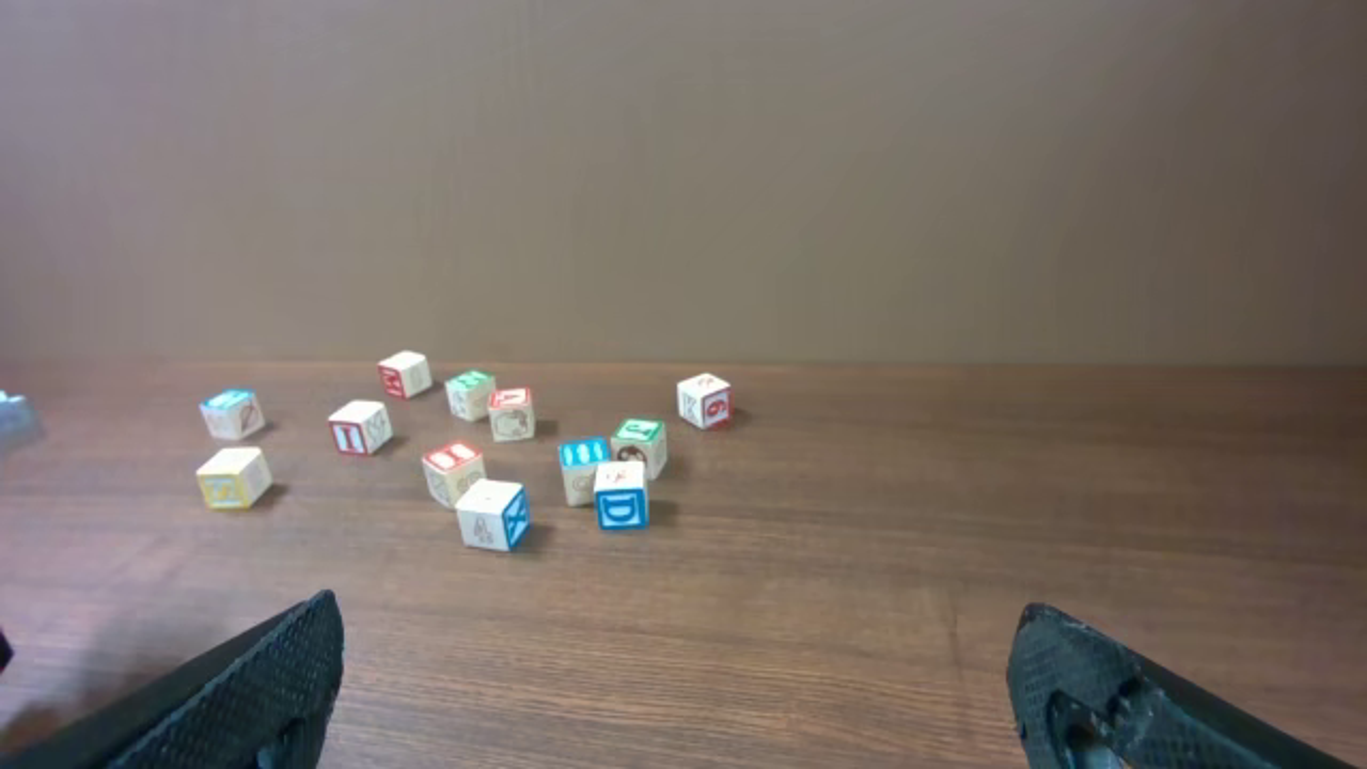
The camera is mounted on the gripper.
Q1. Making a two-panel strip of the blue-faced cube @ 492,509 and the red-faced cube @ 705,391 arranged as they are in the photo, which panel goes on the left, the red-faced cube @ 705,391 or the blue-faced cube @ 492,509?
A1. The blue-faced cube.

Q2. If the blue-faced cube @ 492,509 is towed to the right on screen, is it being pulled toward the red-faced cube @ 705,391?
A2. Yes.

